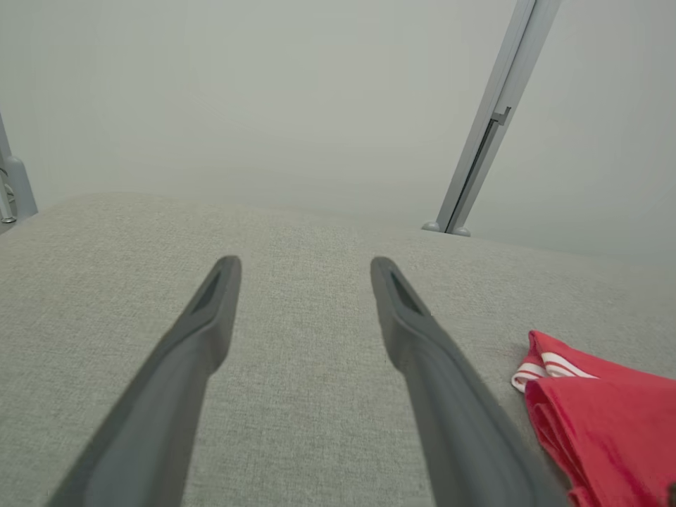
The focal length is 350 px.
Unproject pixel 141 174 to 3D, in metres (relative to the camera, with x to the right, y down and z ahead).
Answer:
(-0.443, -0.179, 0.743)

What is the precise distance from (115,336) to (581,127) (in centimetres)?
81.9

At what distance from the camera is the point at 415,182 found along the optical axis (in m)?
0.743

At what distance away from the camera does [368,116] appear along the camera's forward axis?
0.667 meters

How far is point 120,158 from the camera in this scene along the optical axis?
72.2 cm

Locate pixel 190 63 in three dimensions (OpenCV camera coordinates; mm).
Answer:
(-278, -359, 618)

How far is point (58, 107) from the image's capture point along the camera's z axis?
2.175ft

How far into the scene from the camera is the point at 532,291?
1.238ft

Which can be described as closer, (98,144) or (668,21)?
(668,21)

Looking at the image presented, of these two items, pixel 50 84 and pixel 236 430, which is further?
pixel 50 84

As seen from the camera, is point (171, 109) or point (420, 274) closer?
point (420, 274)

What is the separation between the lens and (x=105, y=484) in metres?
0.049

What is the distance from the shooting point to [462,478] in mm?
55

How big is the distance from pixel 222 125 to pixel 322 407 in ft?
2.048

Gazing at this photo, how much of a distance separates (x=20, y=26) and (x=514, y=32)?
0.905 metres

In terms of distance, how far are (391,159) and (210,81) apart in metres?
0.389

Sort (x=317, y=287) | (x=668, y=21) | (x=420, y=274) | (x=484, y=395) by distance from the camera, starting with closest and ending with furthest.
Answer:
1. (x=484, y=395)
2. (x=317, y=287)
3. (x=420, y=274)
4. (x=668, y=21)

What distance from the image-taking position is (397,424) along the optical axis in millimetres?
223

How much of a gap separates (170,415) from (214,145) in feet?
2.390

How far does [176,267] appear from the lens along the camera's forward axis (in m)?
0.310

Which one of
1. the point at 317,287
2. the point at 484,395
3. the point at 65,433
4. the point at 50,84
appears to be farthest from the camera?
the point at 50,84

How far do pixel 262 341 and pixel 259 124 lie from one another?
1.784 ft

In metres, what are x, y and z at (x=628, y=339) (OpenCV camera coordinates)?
(0.272, 0.080, 0.334)
